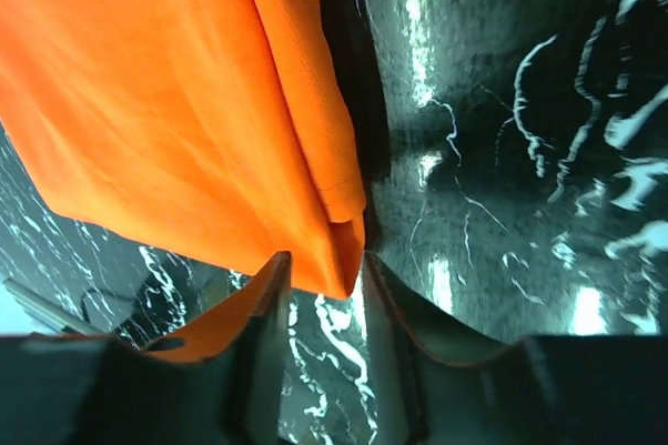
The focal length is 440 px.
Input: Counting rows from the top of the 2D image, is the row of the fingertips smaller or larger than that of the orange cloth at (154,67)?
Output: larger
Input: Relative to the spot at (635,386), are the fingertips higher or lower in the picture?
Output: higher
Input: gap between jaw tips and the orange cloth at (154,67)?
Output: approximately 3.8 in
